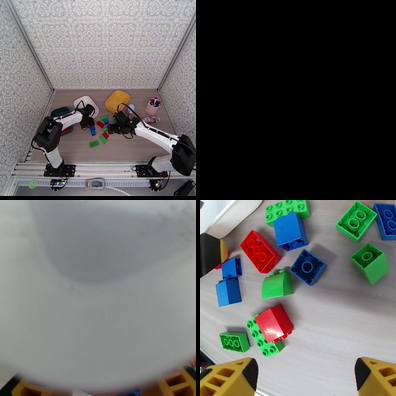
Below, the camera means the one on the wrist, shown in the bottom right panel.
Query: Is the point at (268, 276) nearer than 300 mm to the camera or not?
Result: Yes.
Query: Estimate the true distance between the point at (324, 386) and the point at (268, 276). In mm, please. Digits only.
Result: 192
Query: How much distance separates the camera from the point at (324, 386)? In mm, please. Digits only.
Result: 185
